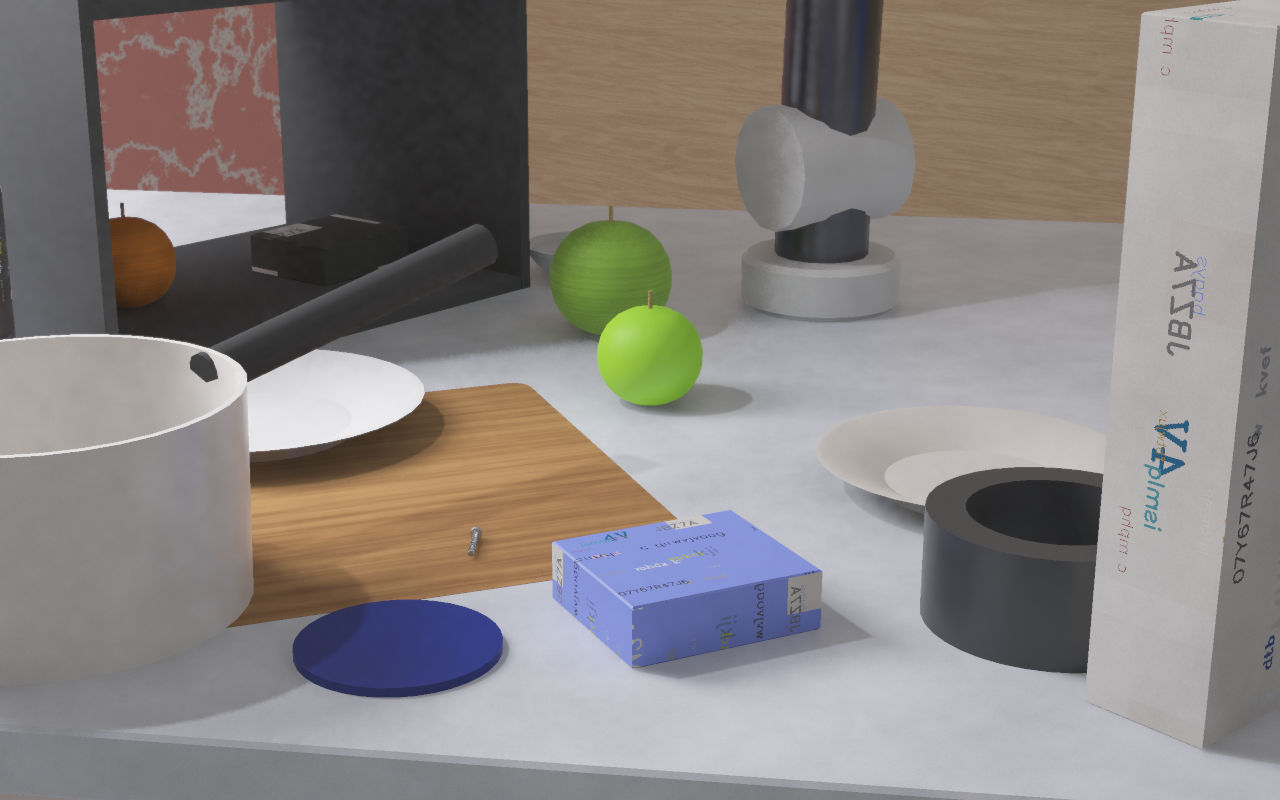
- Is pixel (691, 136) farther from the camera than the coaster at (397, 648)?
- Yes.
- Is pixel (65, 688) farther from the camera than the box at (328, 249)?
- No.
- Is pixel (870, 373) farther from the camera than pixel (643, 112)?
- No.
- Is pixel (330, 325) farther from the camera than pixel (322, 195)?
- No.
- Estimate how far the coaster at (397, 648) lies from the box at (328, 249) in the physical scene. [centimeters]
- 57.9 centimeters.
- Find the distance between pixel (870, 373) and pixel (691, 136). [centimeters]
- 287.5 centimeters.
- How far does the camera sit from pixel (916, 425) in centimeters?
- 102.4 centimeters.
- I want to know how far pixel (916, 425) is from pixel (643, 112). [centimeters]
- 307.8 centimeters.
